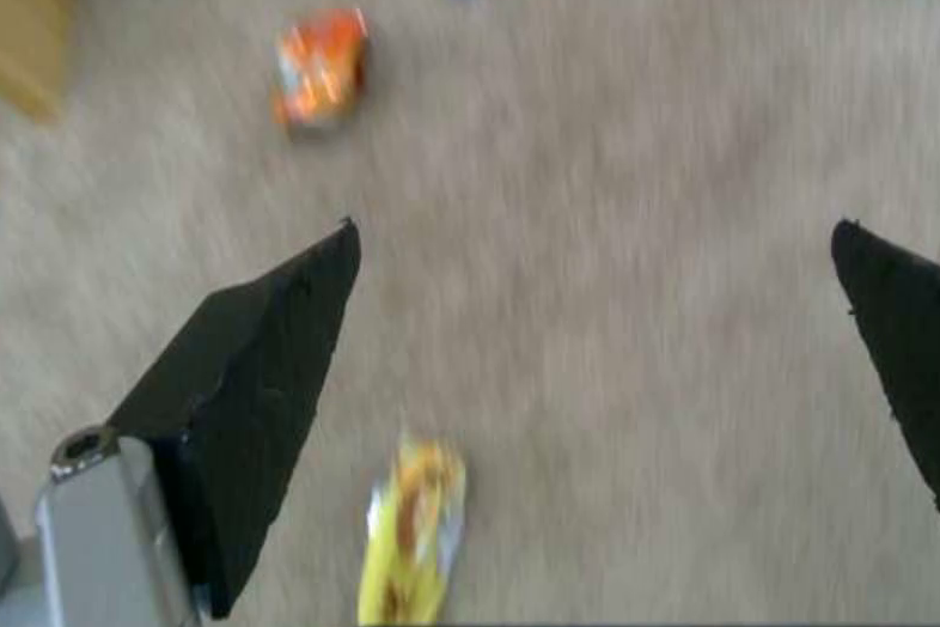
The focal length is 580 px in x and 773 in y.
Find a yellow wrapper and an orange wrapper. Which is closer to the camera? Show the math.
Yellow wrapper: pixel (414, 535), depth: about 32.0 cm
Orange wrapper: pixel (322, 67), depth: about 41.8 cm
Comparison: 32.0 < 41.8
Closer to the camera: yellow wrapper
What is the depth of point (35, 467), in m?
0.412
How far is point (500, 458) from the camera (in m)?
0.341
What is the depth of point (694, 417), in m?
0.324
